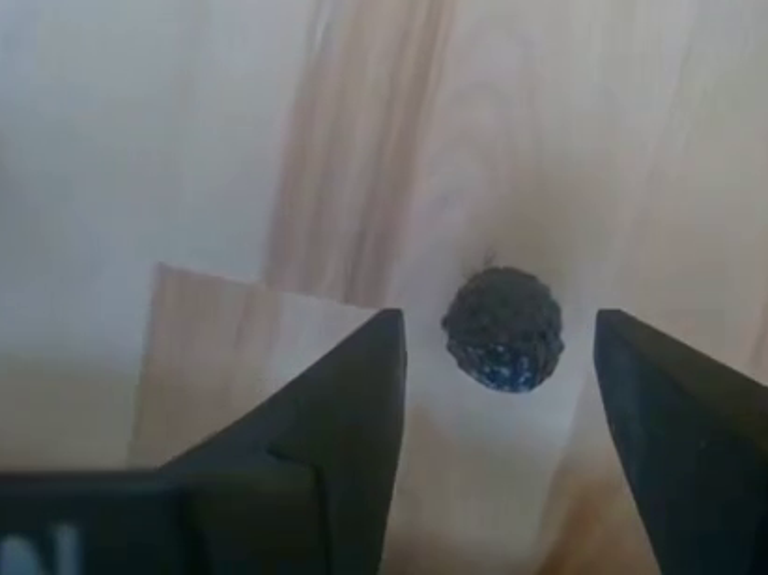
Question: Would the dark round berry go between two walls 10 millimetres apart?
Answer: no

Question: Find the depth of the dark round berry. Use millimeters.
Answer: 111 millimetres

